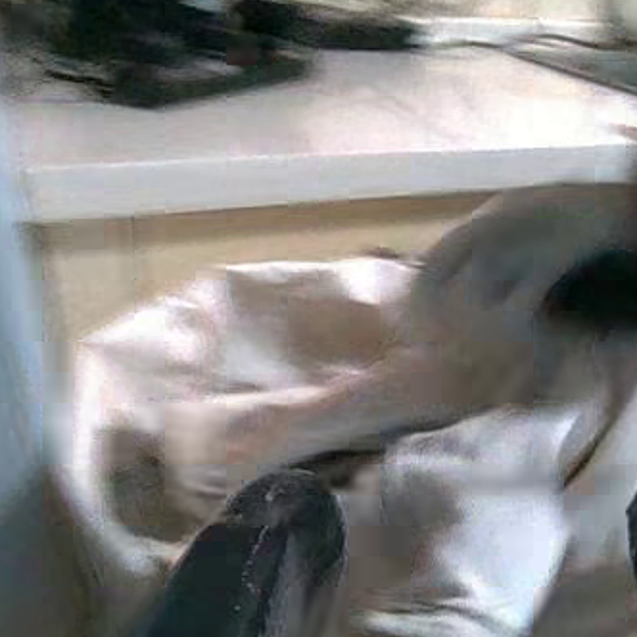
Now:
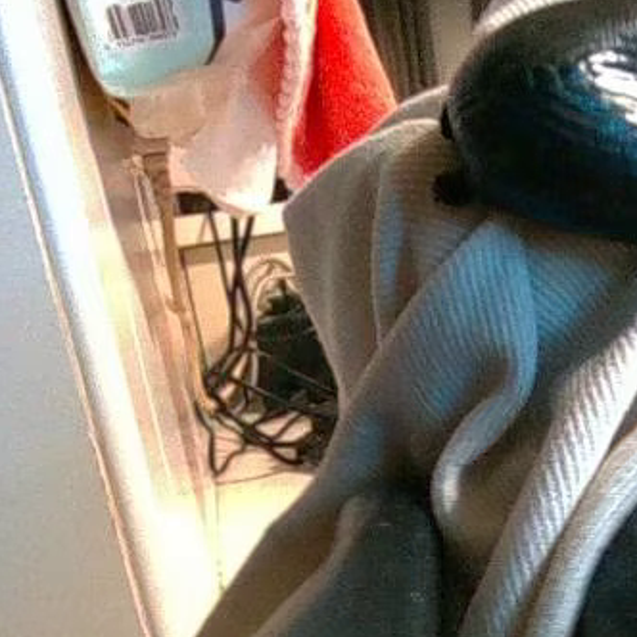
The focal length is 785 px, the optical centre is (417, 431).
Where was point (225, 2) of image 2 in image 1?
out of view
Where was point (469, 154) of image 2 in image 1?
moved
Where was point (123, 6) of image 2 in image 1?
out of view
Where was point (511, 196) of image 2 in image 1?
moved
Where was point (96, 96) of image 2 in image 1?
out of view
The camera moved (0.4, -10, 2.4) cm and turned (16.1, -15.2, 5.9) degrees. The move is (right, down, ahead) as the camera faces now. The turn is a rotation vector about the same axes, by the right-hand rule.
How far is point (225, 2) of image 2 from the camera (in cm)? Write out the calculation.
Same point in image 1: out of view, so can't triangulate
Depth: about 30.4 cm
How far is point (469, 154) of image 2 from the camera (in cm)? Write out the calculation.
Same point in image 1: it moved, so can't triangulate
Depth: about 7.3 cm
